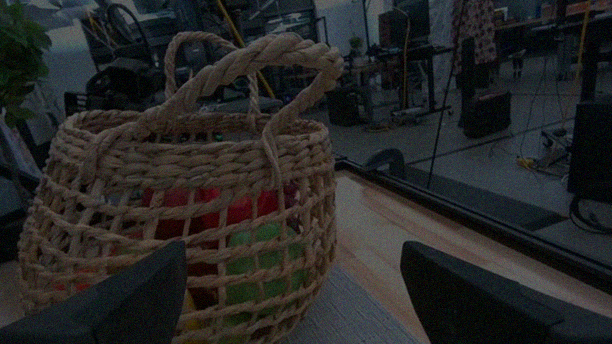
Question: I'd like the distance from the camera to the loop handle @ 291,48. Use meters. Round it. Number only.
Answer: 0.15

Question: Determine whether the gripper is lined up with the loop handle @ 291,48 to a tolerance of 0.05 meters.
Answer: No.

